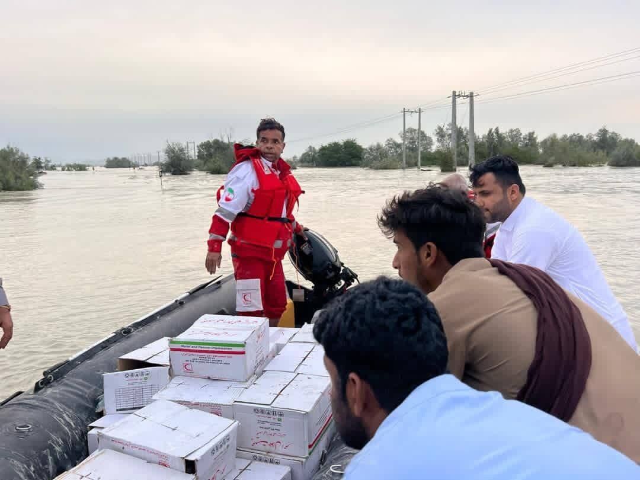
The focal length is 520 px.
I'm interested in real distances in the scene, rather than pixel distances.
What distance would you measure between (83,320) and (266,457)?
15.6 ft

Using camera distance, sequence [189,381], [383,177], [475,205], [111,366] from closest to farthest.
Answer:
[475,205]
[189,381]
[111,366]
[383,177]

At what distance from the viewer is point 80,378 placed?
2414 mm

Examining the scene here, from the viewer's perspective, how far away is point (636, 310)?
5715 mm

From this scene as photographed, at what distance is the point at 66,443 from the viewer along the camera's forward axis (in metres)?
1.99

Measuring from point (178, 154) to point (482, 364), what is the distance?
49.5m

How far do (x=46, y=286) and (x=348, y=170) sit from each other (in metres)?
45.3

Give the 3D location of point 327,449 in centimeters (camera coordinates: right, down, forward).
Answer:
(3, 79, 197)

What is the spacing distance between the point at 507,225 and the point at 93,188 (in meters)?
31.2

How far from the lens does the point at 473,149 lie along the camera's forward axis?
25953mm

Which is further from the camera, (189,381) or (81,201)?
(81,201)

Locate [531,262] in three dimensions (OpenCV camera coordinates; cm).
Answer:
(87, 9, 213)

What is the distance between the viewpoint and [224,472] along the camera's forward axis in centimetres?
167

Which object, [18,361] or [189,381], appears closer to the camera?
[189,381]

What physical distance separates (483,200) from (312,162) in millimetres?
68980

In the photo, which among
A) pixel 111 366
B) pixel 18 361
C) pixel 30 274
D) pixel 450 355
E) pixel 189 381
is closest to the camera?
pixel 450 355

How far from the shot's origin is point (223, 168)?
4653 cm

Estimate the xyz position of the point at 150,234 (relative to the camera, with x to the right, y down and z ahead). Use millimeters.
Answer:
(-3872, -129, 11961)

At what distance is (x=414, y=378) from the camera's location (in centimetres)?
84

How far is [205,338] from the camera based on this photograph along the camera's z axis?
2.04 meters

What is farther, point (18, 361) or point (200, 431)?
point (18, 361)

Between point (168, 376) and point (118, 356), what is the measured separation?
0.68 metres

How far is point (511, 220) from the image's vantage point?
8.04ft
